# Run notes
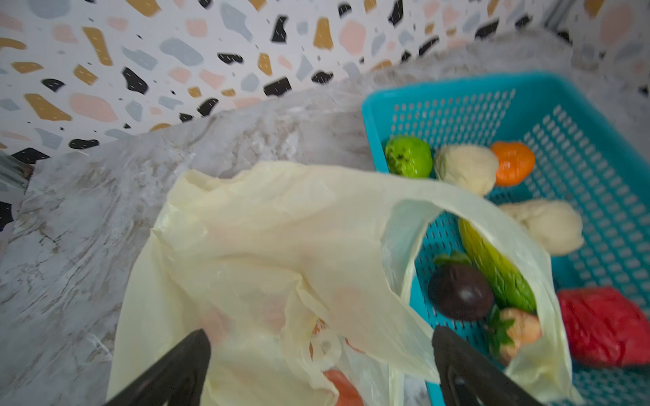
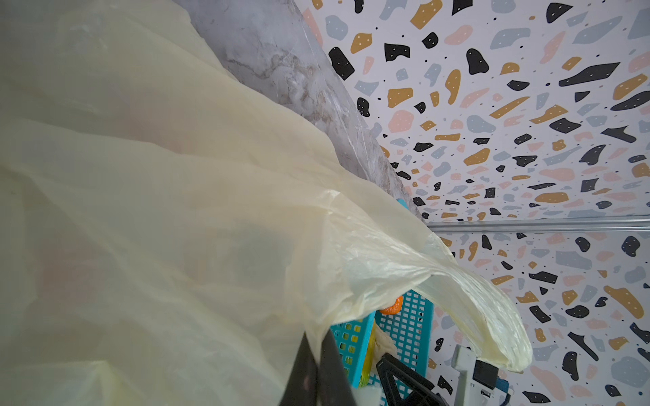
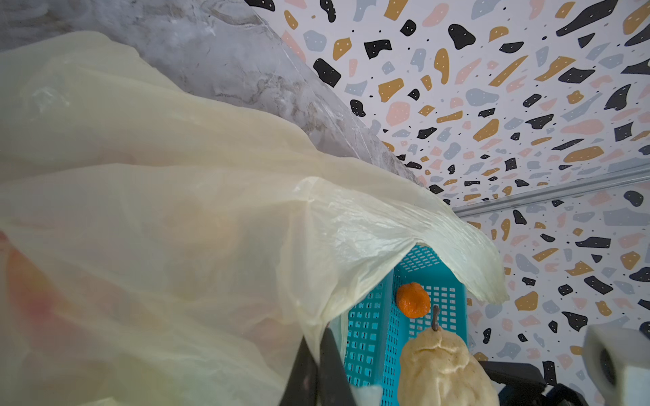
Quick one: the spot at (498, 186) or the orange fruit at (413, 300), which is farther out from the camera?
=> the spot at (498, 186)
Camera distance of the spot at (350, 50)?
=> 15.6 inches
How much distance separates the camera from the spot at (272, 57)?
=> 13.5 inches
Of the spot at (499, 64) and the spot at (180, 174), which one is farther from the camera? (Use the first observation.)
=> the spot at (499, 64)
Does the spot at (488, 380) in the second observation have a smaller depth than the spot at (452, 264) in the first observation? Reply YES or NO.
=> NO
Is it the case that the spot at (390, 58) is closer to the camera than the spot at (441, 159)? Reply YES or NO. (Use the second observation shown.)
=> YES
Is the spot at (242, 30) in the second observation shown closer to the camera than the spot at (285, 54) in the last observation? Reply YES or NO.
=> YES
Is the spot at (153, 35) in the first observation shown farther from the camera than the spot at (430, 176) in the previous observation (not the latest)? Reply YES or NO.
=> NO
